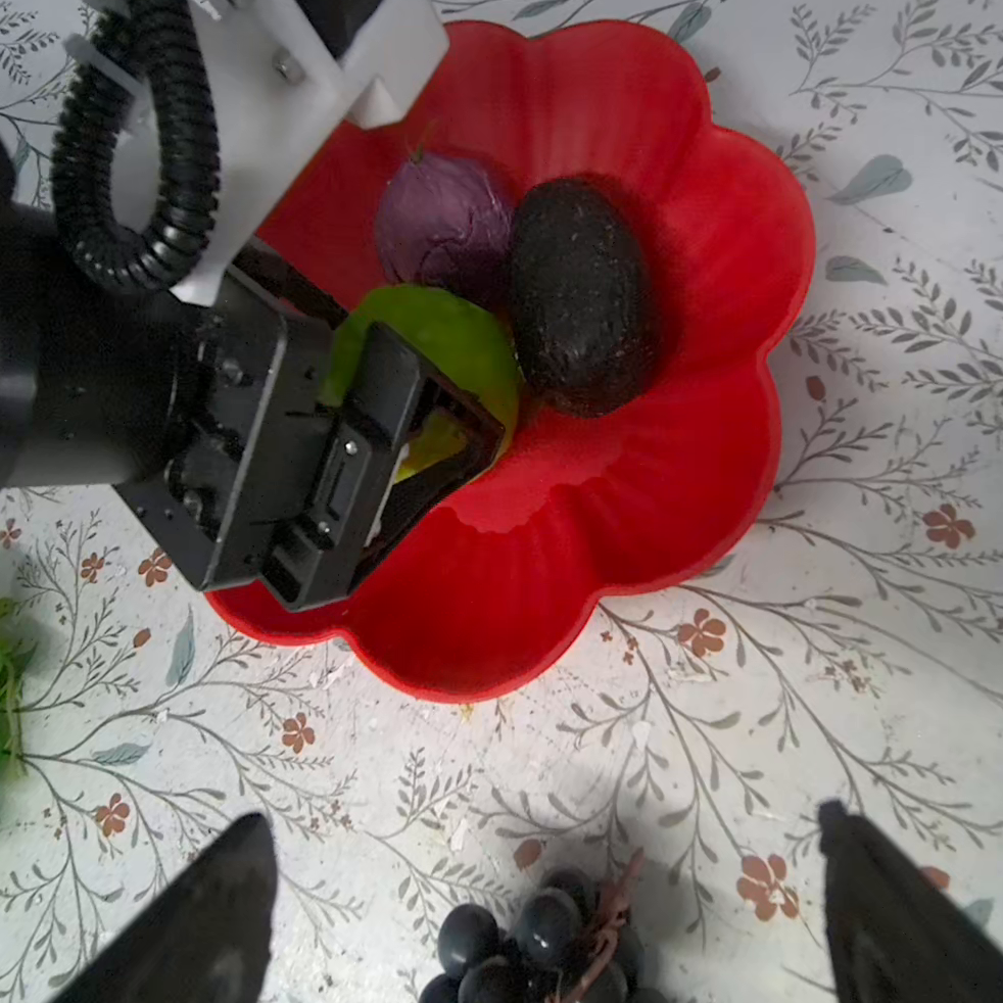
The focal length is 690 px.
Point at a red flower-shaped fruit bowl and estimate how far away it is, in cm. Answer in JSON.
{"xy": [612, 505], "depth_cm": 25.7}
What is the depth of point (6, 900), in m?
0.285
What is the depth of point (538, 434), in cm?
28.1
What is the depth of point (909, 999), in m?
0.074
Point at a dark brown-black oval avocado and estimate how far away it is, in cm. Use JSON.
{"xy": [578, 279], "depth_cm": 23.7}
